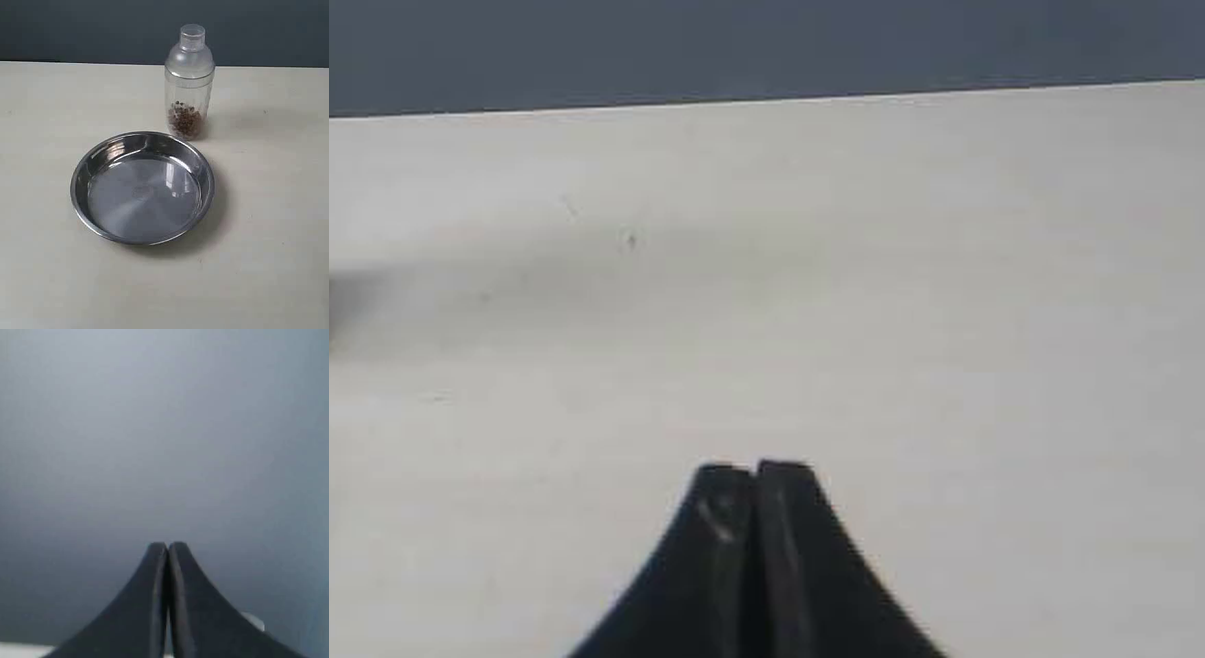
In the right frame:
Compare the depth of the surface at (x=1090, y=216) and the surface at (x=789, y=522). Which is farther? surface at (x=1090, y=216)
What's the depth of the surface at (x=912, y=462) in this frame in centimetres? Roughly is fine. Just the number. 36
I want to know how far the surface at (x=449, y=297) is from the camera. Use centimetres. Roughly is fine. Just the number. 46
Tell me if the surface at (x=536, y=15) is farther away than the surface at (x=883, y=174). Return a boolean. True
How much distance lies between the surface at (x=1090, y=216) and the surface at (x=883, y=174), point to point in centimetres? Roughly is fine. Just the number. 11
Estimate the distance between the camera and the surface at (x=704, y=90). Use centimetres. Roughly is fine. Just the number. 94
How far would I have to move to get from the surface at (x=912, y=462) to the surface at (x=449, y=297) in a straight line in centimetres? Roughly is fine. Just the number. 23
